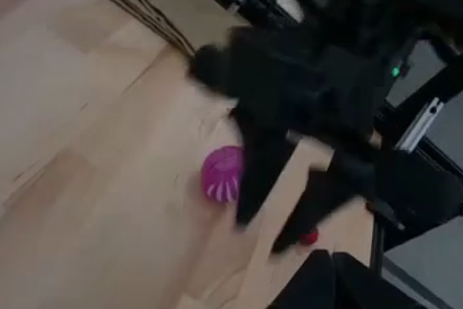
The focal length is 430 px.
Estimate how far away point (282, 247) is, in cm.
27.9
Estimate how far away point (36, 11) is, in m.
0.395
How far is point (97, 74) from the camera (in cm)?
40.5
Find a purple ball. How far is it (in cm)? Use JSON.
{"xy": [224, 162], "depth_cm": 39.7}
